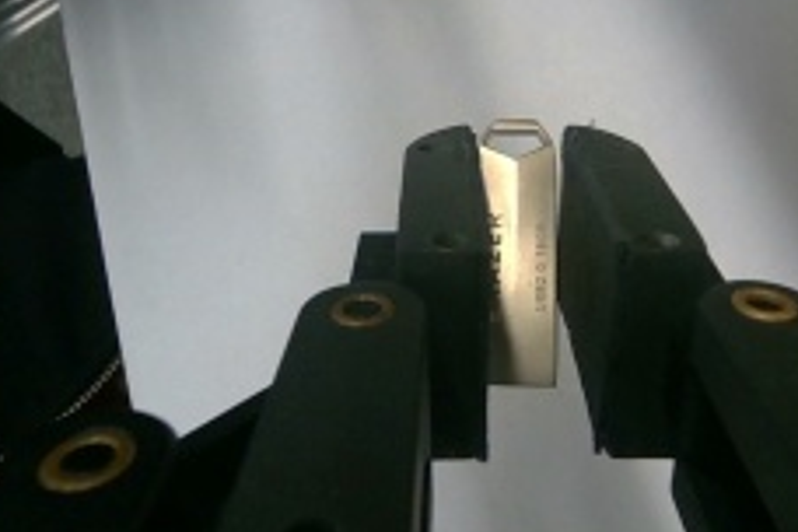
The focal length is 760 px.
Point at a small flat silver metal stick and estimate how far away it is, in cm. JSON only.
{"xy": [526, 271], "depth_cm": 9.7}
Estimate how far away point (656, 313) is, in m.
0.081
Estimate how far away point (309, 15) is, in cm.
25.8
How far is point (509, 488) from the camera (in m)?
0.194
